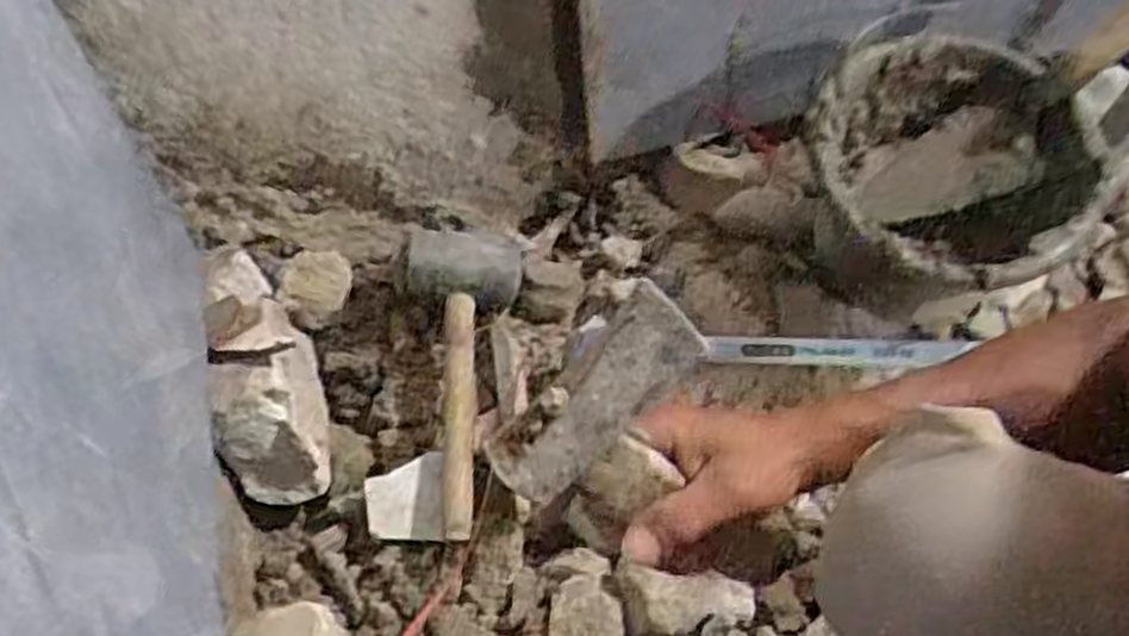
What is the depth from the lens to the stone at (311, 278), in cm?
92.6
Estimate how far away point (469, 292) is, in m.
0.800
